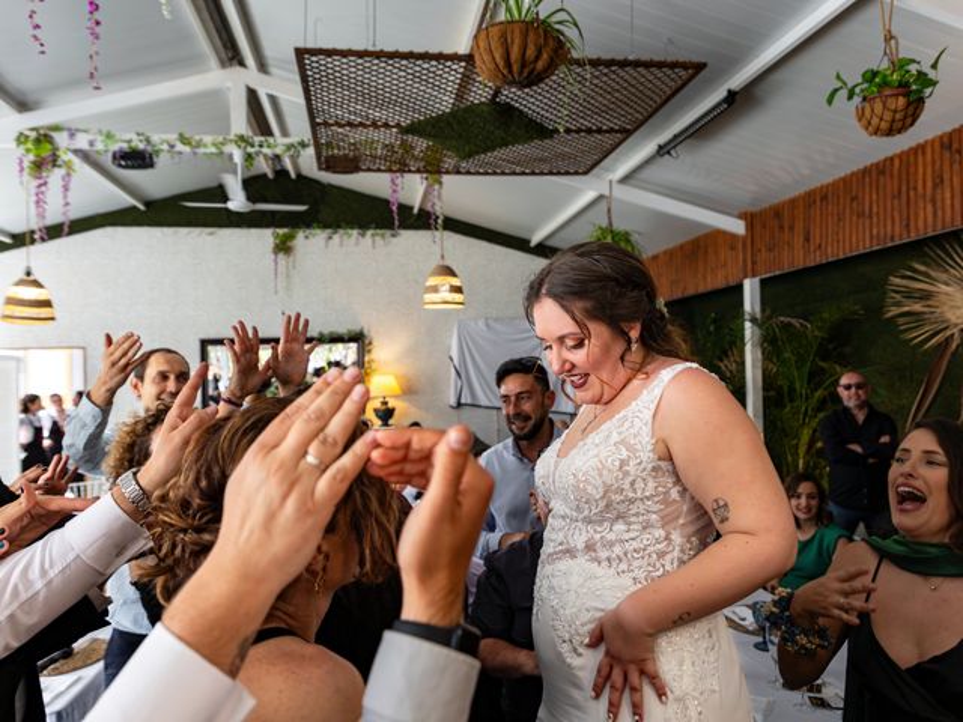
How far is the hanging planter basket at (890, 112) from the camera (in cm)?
345.1
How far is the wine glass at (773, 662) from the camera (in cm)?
232.2
